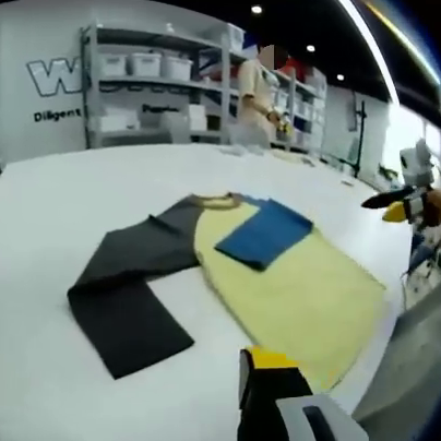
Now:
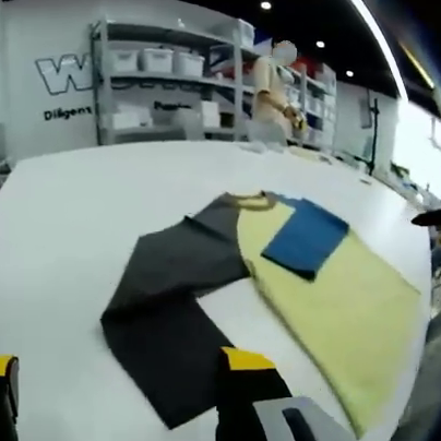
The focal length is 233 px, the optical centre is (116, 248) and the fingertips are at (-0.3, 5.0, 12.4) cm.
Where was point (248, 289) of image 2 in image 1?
[196, 276]
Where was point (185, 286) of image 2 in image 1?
[136, 272]
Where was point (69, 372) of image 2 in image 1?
[40, 337]
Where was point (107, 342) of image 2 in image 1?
[71, 314]
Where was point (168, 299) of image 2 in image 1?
[123, 282]
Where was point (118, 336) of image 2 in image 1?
[80, 310]
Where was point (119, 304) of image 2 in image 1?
[80, 284]
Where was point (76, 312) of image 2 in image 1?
[47, 292]
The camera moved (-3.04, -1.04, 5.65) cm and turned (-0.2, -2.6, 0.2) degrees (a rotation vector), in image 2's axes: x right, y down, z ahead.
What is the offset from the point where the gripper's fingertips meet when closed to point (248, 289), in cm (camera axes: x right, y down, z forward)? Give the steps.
In image 1: (196, 276)
Lens distortion: too large to triangulate
Estimated depth ≈ 22.7 cm
Right of the camera ≈ 14.8 cm
Down from the camera ≈ 4.6 cm
Offset = (right, down, depth) − fingertips = (14.8, 4.6, 22.7) − (-0.3, 5.0, 12.4) = (15.1, -0.4, 10.3) cm
Between the fingers? no
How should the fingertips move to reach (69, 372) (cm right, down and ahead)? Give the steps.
In image 1: (40, 337)
Lens distortion: too large to triangulate
Estimated depth ≈ 17.1 cm
Right of the camera ≈ -3.9 cm
Down from the camera ≈ 10.3 cm
Offset = (right, down, depth) − fingertips = (-3.9, 10.3, 17.1) − (-0.3, 5.0, 12.4) = (-3.6, 5.3, 4.7) cm
Between the fingers? no
